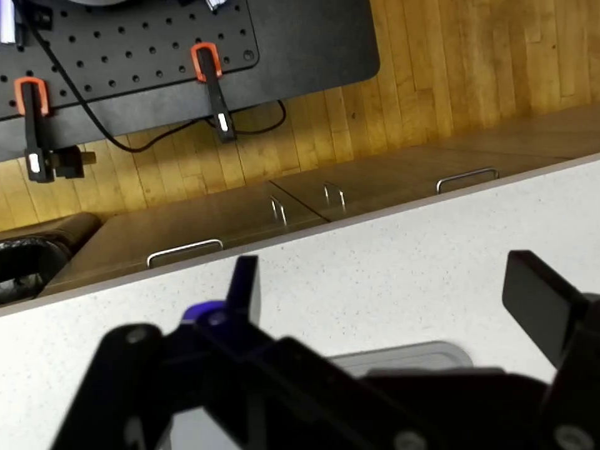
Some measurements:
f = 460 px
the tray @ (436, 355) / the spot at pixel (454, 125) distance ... 1058 mm.
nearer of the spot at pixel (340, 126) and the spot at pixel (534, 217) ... The spot at pixel (534, 217).
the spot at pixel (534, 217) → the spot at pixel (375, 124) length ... 884 mm.
